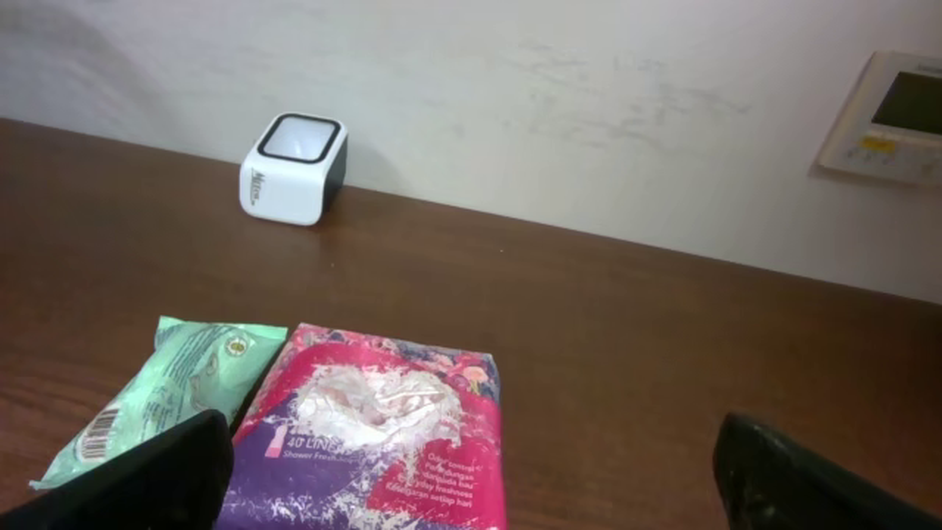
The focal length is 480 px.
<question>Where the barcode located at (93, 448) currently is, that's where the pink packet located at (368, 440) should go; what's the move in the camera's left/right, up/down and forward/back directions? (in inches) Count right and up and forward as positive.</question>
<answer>(-5.3, -0.3, +0.4)</answer>
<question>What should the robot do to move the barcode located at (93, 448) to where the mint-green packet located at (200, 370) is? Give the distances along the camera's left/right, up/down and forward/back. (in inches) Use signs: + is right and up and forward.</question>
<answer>(+1.2, +1.1, +1.5)</answer>
